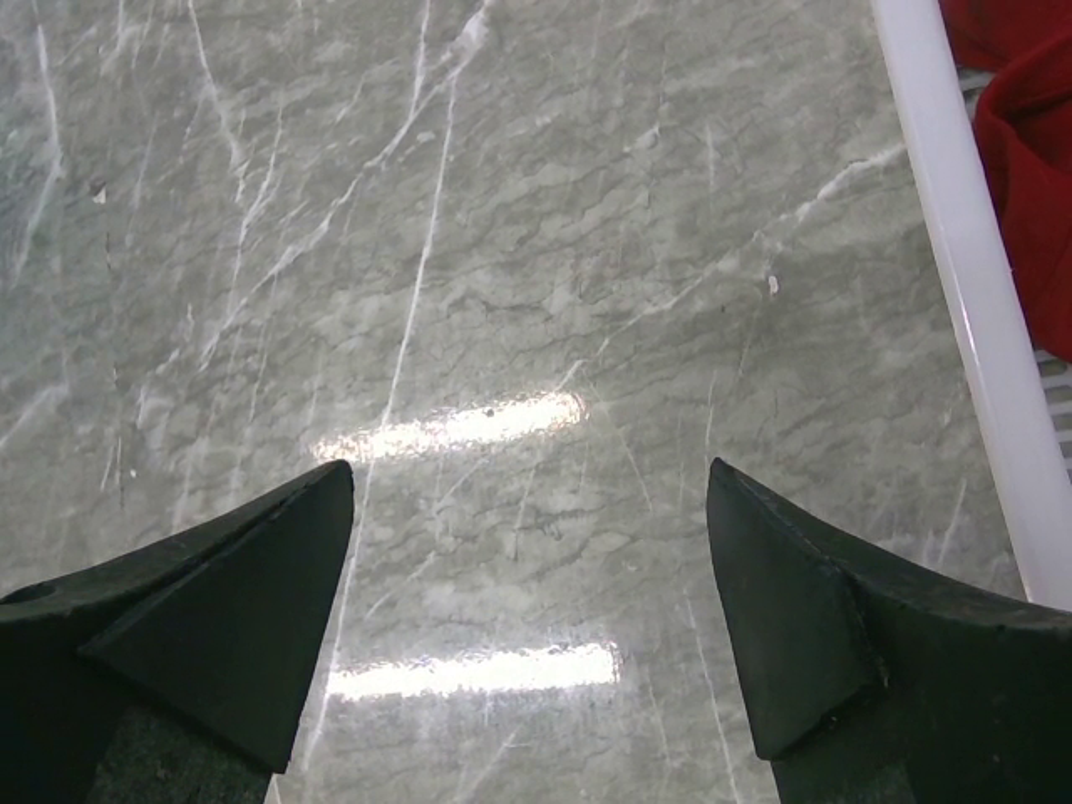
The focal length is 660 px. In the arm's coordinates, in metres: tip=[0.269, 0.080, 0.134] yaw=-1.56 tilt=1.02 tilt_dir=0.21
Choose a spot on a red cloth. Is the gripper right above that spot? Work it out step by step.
Red cloth: at (1025, 109)
Going straight down, the gripper lands at: (633, 476)
Offset right in the picture ≈ 0.139 m
Offset up in the picture ≈ 0.122 m
Picture right, in the arm's axes = (cos(yaw), sin(yaw)) = (cos(-1.56), sin(-1.56)) = (0.011, -1.000)
Picture up, in the arm's axes = (-sin(yaw), cos(yaw)) = (1.000, 0.011)
Move = offset right × picture right + offset up × picture up = 0.139 × (0.011, -1.000) + 0.122 × (1.000, 0.011) = (0.124, -0.138) m
New position = tip + move = (0.269, 0.080) + (0.124, -0.138) = (0.393, -0.058) m
Length of the move = √(0.124² + (-0.138)²) = 0.186 m
Lined up (within 0.02 m)? 0.186 ≥ 0.02, so no
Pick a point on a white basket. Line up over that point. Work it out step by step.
White basket: at (1029, 464)
Going straight down, the gripper lands at: (633, 476)
Offset right in the picture ≈ 0.107 m
Offset up in the picture ≈ 0.003 m
Picture right, in the arm's axes = (cos(yaw), sin(yaw)) = (cos(-1.56), sin(-1.56)) = (0.011, -1.000)
Picture up, in the arm's axes = (-sin(yaw), cos(yaw)) = (1.000, 0.011)
Move = offset right × picture right + offset up × picture up = 0.107 × (0.011, -1.000) + 0.003 × (1.000, 0.011) = (0.004, -0.107) m
New position = tip + move = (0.269, 0.080) + (0.004, -0.107) = (0.273, -0.027) m
Length of the move = √(0.004² + (-0.107)²) = 0.107 m
Already lined up (within 0.02 m)? 0.107 ≥ 0.02, so no
